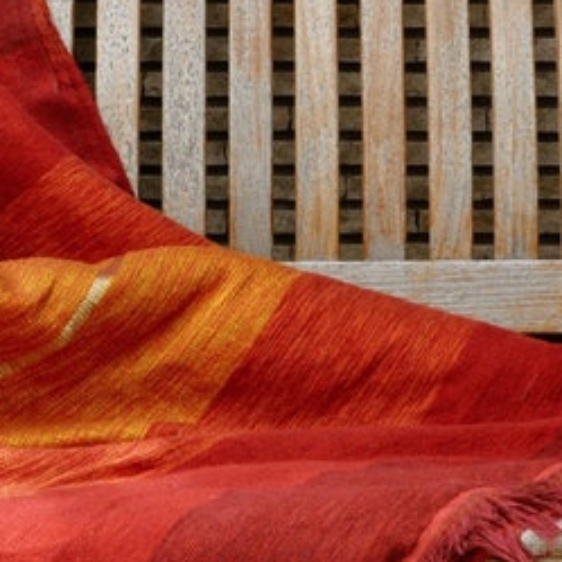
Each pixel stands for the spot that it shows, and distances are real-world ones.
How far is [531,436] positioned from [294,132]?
0.57m

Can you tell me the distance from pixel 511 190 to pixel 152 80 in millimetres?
483

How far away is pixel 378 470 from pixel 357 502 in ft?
0.49

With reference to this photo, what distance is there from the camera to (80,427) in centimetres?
138

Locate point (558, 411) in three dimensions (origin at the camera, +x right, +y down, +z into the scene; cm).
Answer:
(25, 12, 143)

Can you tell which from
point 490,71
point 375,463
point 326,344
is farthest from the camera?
point 490,71

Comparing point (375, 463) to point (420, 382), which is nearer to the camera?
point (375, 463)

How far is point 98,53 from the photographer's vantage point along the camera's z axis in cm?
165

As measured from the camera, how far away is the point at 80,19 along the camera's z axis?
5.85 ft

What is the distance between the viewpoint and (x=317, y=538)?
0.98 m

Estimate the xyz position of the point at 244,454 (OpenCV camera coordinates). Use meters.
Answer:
(-0.03, 0.15, 1.28)

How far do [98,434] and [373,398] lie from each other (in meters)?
0.26

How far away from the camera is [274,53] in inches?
73.7

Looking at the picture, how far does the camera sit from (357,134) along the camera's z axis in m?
1.89

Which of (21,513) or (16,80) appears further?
(16,80)

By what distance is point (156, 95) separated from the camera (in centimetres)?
187

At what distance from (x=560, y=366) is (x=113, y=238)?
0.44 m

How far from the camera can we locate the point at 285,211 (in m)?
1.90

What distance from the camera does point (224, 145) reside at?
176 centimetres

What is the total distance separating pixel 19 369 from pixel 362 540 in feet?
1.64

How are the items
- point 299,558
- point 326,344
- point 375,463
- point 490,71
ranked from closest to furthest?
point 299,558, point 375,463, point 326,344, point 490,71

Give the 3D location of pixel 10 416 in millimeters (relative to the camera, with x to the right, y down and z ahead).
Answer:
(-245, 123, 1373)

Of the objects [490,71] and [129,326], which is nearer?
[129,326]
